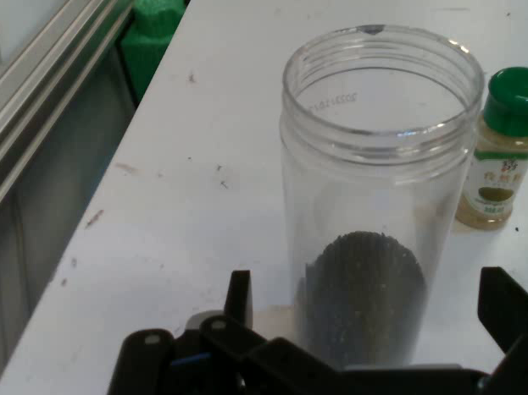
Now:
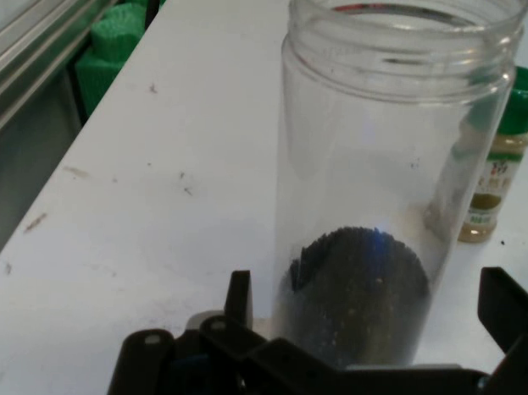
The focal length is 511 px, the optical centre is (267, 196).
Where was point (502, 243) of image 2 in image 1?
[517, 229]
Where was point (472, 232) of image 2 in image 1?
[488, 220]
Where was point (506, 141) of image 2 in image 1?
[516, 142]
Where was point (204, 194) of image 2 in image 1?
[238, 187]
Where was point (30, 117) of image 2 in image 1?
[85, 95]
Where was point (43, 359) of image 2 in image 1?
[107, 342]
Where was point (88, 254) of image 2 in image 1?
[139, 247]
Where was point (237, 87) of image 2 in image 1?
[270, 71]
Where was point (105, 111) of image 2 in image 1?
[149, 104]
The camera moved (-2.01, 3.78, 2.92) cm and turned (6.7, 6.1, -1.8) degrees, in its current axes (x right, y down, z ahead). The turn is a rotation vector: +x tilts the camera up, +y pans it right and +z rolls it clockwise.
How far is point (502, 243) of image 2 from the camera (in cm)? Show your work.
In image 1: (517, 229)
Lens distortion: small
Corrected for the turn = (517, 229) rotated by (-6.7, -6.1, 1.8) degrees = (454, 294)
Disparity in y = 294 - 243 = 51 px
Pixels from centre = 294 - 196 = 98 px
Depth = (focal length × move down - pixels from centre × move ahead) / disparity = (511 × 3.78 - 98 × 2.92) / 51 = (1931.58 - 286.16) / 51 = 1645.42 / 51 = 32.3 cm
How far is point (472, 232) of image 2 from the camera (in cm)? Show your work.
In image 1: (488, 220)
Lens distortion: small
Corrected for the turn = (488, 220) rotated by (-6.7, -6.1, 1.8) degrees = (427, 284)
Disparity in y = 284 - 232 = 52 px
Pixels from centre = 284 - 196 = 88 px
Depth = (focal length × move down - pixels from centre × move ahead) / disparity = (511 × 3.78 - 88 × 2.92) / 52 = (1931.58 - 256.96) / 52 = 1674.62 / 52 = 32.2 cm
